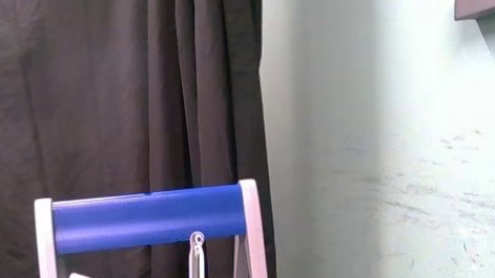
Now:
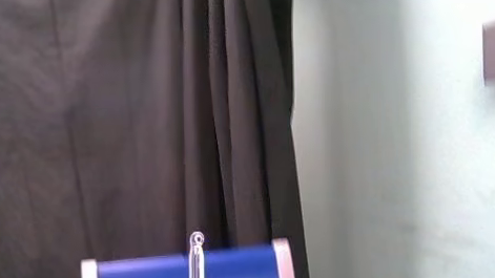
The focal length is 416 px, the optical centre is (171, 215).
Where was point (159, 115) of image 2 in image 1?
[122, 62]
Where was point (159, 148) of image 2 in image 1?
[122, 97]
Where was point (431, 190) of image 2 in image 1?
[395, 139]
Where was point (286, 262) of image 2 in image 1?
[252, 200]
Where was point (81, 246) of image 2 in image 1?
hidden
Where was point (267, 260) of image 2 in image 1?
[233, 198]
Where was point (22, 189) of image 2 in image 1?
out of view
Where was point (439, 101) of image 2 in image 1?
[408, 46]
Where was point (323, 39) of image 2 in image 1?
out of view
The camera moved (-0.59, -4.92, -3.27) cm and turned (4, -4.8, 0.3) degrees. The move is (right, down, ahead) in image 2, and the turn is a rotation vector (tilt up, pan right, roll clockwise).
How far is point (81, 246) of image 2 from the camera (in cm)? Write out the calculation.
In image 1: hidden, so can't triangulate
Depth ≈ 131.0 cm
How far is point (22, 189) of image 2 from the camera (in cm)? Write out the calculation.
In image 1: out of view, so can't triangulate
Depth ≈ 132.1 cm
